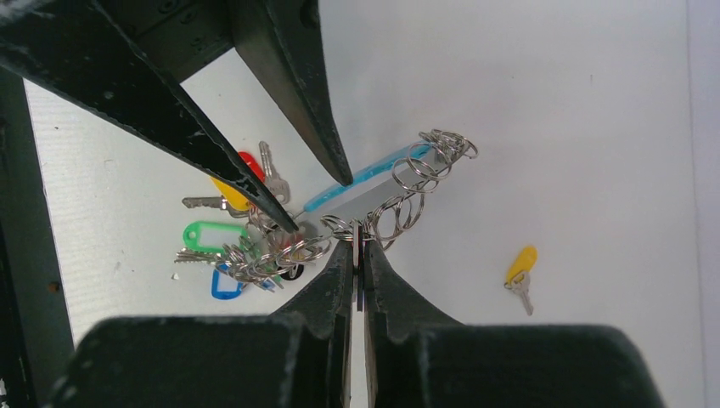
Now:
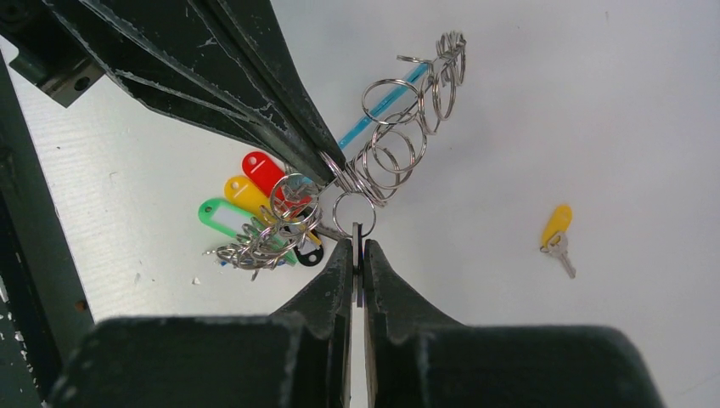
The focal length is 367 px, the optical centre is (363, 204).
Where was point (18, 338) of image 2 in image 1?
out of view
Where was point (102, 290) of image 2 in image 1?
[79, 274]
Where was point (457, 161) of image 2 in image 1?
[440, 194]
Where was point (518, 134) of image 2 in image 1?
[498, 176]
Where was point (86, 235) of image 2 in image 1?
[71, 218]
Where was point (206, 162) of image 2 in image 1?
hidden
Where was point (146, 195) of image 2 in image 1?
[138, 186]
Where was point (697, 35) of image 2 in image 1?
[665, 109]
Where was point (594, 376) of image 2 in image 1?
on the gripper
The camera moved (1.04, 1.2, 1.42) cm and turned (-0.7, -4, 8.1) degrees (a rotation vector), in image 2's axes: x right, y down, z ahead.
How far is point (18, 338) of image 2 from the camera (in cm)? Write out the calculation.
In image 1: out of view, so can't triangulate
Depth by eye ≈ 24.2 cm
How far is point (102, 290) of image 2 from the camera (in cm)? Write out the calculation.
In image 1: (79, 274)
Lens distortion: small
With the camera's turn undone = (79, 274) rotated by (0.7, 4, -8.1) degrees = (130, 302)
Shift in x = 130 − 102 = 28 px
Pixels from centre = 130 − 363 = -233 px
Depth = (focal length × move right − pixels from centre × move ahead) / shift = (367 × 1.04 − (-233) × 1.42) / 28 = (381.68 − (-330.86)) / 28 = 712.54 / 28 = 25.4 cm
